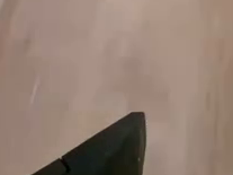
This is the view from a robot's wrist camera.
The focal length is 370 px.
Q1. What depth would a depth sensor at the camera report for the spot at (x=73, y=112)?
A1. 0.159 m.

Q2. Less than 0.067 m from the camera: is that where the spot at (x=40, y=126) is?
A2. No.

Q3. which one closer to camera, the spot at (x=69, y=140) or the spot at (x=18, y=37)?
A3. The spot at (x=69, y=140).

